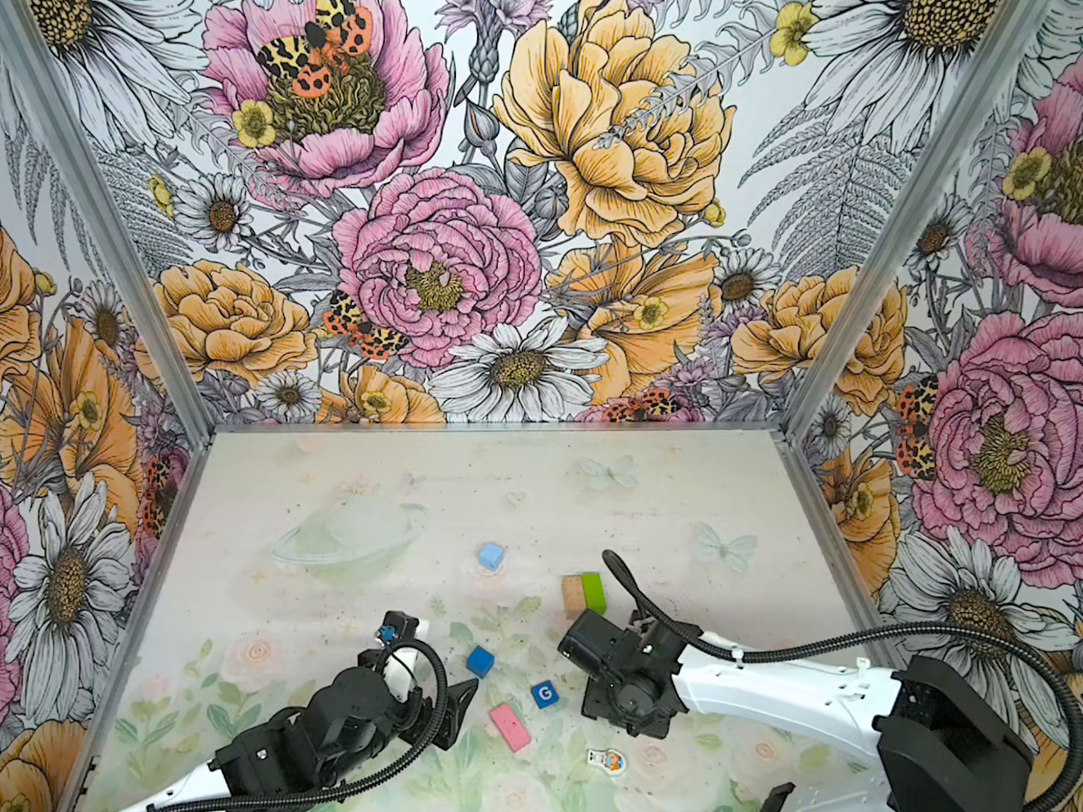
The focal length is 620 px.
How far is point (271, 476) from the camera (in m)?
1.173
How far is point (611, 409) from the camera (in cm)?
125.5
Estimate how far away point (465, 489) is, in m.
1.139
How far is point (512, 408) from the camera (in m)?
1.253
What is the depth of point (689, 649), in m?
0.597
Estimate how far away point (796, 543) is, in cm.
107.2
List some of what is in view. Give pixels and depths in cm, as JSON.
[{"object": "pink rectangular block", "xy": [506, 720], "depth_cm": 86.0}, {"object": "dark blue cube", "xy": [480, 661], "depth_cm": 91.0}, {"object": "blue letter G block", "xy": [544, 693], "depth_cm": 88.4}]
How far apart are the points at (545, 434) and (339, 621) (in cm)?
55.3
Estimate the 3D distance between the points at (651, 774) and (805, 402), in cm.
78.1
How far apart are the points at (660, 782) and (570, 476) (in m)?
0.545
